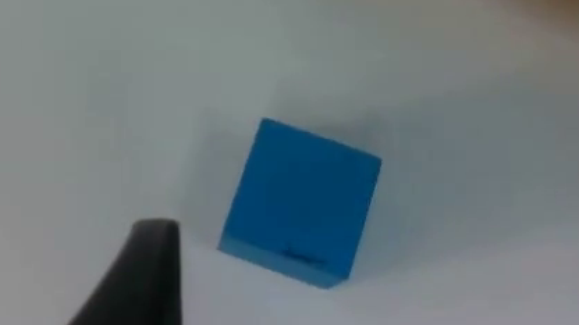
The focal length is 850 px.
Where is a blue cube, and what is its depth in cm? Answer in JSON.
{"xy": [302, 200], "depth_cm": 32.2}
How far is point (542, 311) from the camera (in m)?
0.357
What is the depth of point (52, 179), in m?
0.370
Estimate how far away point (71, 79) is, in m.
0.387
